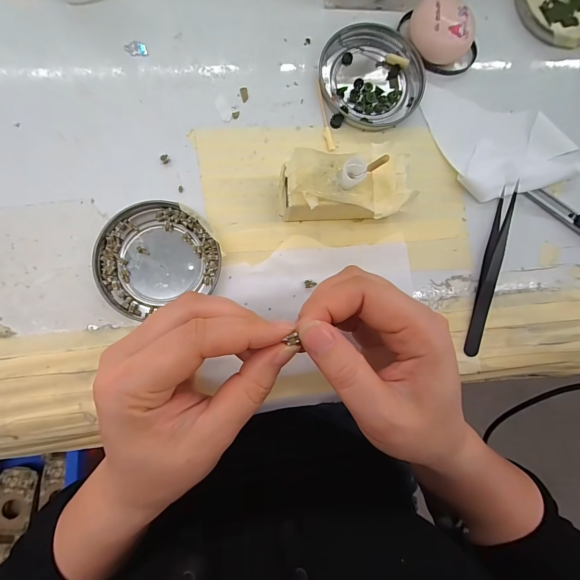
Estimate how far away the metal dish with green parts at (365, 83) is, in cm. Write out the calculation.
Edges: (372, 22), (372, 131)
Real size across the line of sight ≈ 8.2 cm
Apparent size = 131 − 22 = 109 px
Focal length ≈ 320 px
Depth = focal length × real size ÷ apparent size = 320 × 8.2 ÷ 109 = 24.1 cm
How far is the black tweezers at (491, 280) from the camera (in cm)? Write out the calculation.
Edges: (514, 185), (468, 356)
Real size across the line of sight ≈ 13.0 cm
Apparent size = √((514 − 468)² + (356 − 185)²) = 177 px
Depth = focal length × real size ÷ apparent size = 320 × 13.0 ÷ 177 = 23.5 cm
